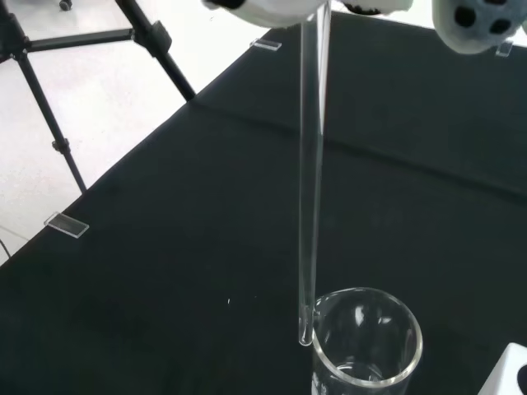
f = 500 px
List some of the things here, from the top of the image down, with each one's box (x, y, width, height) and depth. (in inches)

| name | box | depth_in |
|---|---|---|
| black tripod | [0, 0, 195, 193] | 25.8 |
| clear glass beaker | [312, 288, 111, 107] | 14.1 |

